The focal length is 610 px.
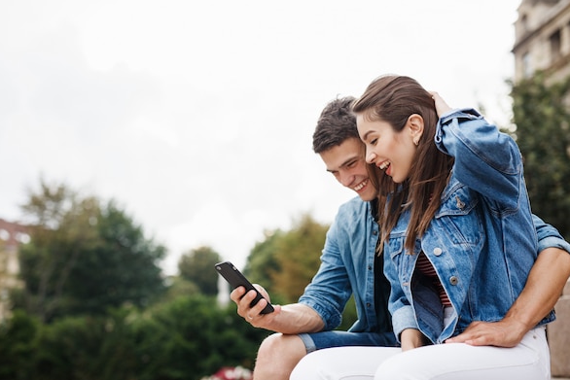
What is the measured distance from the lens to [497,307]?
2.13 meters

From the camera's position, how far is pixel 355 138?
10.4 feet

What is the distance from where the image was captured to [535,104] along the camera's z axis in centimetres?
1678

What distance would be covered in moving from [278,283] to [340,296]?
2730cm

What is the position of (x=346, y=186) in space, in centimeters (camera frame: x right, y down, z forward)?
(32, -2, 316)

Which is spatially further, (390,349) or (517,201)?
(390,349)

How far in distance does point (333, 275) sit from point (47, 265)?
32267 millimetres

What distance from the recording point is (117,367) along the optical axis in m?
16.0

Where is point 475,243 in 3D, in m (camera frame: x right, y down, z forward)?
(0.67, 0.19, 2.17)

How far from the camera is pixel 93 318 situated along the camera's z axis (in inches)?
701

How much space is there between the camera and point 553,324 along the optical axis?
4.28 m

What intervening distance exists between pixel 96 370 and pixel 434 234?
15.7 meters

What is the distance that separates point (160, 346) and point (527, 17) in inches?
959

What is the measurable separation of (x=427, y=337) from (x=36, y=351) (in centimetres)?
1627

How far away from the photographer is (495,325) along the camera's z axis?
205 centimetres

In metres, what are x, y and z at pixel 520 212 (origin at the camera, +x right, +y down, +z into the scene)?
(0.82, 0.08, 2.13)

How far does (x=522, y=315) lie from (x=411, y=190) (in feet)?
1.92

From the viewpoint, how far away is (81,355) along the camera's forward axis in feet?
54.2

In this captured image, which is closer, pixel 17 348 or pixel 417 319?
pixel 417 319

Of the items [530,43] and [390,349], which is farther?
[530,43]

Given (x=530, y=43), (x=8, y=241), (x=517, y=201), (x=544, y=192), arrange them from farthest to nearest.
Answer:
(x=8, y=241), (x=530, y=43), (x=544, y=192), (x=517, y=201)

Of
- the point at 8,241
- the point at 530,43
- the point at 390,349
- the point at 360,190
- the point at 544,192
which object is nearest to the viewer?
the point at 390,349

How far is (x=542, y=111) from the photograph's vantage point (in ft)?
53.8
